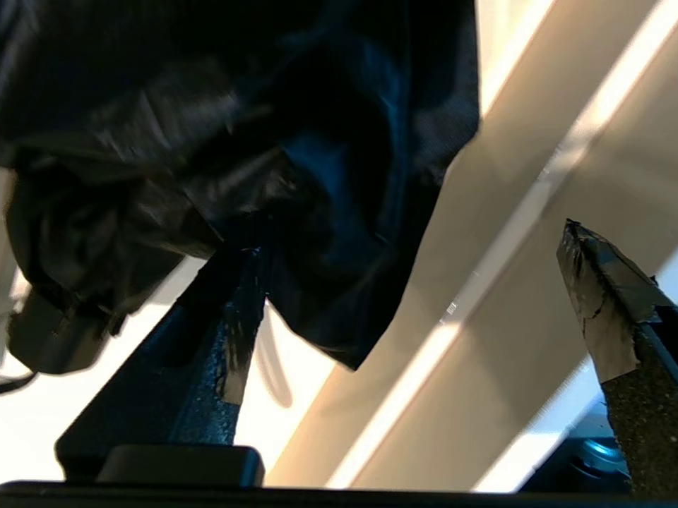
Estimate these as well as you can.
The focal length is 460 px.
Pixel (484, 351) has a depth from the camera of 19 centimeters.
In camera coordinates, pixel (593, 458) has a depth of 46 centimeters.
The Euclidean distance from pixel (645, 243) to pixel (535, 444) measures 8 centimeters.
